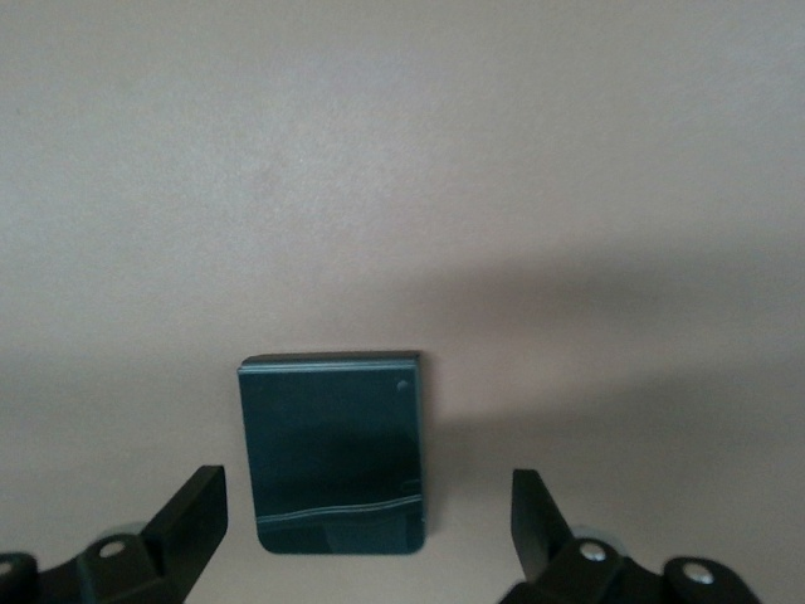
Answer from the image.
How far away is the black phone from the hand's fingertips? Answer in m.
0.038
